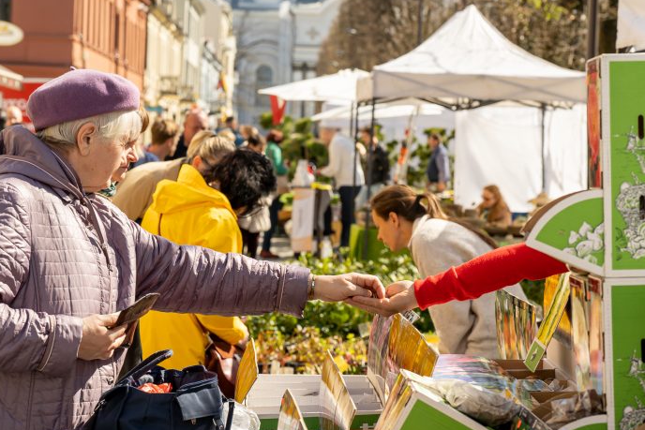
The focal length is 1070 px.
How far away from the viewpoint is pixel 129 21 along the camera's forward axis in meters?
51.1

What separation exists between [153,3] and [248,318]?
5278 cm

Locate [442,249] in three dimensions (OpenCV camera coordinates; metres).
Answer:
(0.54, 0.16, 4.79)

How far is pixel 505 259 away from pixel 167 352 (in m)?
0.90

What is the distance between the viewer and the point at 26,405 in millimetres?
2430

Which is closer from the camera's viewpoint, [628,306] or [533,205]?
[628,306]

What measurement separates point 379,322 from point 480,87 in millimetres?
6988

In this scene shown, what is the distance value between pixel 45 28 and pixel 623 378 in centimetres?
3633

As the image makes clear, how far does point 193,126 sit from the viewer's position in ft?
31.3

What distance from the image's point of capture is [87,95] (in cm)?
259

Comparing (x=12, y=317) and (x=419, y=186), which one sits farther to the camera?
(x=419, y=186)

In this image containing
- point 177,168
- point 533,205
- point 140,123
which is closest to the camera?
point 140,123

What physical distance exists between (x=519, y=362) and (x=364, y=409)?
47cm

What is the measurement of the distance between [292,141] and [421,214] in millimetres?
21172

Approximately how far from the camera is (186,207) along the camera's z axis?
4.35 metres

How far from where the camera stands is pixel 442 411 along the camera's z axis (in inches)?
86.5

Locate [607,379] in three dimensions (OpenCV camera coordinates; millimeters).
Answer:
(612, 355, 2290)

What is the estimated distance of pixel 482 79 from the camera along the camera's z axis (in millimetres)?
9814

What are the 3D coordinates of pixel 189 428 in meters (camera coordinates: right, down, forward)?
(-0.30, 0.49, 2.44)

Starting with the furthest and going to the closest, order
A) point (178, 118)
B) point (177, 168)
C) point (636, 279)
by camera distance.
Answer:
point (178, 118) > point (177, 168) > point (636, 279)

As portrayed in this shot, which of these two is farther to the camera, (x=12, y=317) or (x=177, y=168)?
(x=177, y=168)

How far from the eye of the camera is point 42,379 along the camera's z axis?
2.44 meters

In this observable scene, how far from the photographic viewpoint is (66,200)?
8.40 ft
